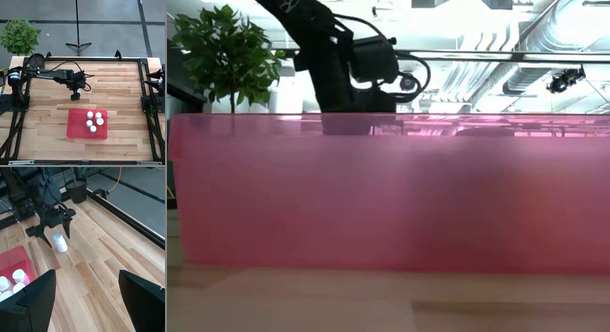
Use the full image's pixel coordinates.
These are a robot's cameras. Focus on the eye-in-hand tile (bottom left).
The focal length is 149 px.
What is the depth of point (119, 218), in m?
0.640
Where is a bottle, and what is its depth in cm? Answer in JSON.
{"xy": [59, 243], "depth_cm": 54.7}
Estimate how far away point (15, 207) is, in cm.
81.0
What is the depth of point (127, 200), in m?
2.246
